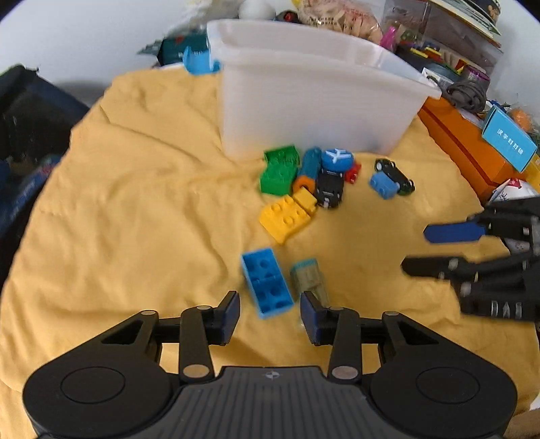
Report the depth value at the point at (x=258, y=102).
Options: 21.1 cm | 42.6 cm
21.1 cm
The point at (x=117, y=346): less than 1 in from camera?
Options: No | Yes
No
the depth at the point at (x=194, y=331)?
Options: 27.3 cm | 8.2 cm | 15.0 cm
8.2 cm
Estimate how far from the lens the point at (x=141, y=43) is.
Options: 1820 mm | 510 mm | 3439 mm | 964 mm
510 mm
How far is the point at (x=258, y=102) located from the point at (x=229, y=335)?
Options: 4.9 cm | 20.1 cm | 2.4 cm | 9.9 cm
20.1 cm
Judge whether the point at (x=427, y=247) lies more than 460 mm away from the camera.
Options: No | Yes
No
